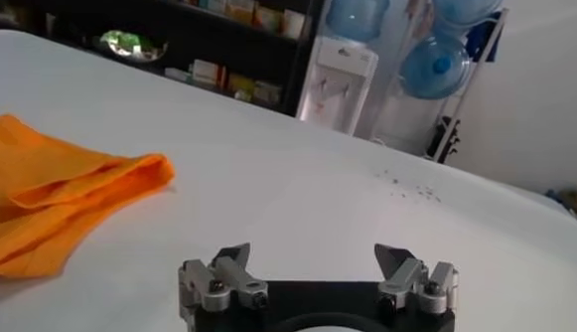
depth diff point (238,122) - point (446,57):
-29.0 inches
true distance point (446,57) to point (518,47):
23.2 inches
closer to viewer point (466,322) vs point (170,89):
Point (466,322)
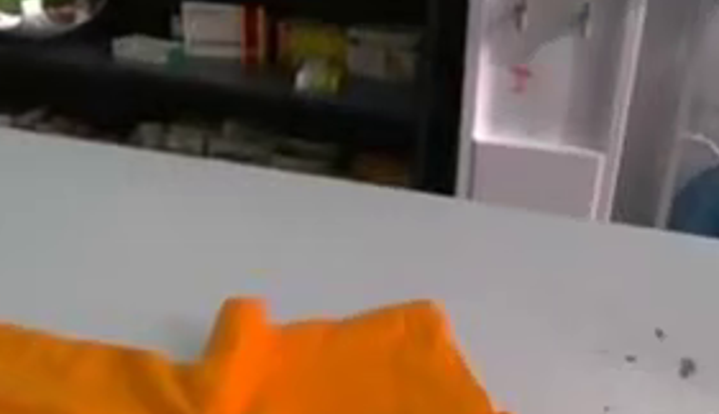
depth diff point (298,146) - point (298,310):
56.8 inches
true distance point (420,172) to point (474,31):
13.1 inches
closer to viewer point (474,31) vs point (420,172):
Point (474,31)
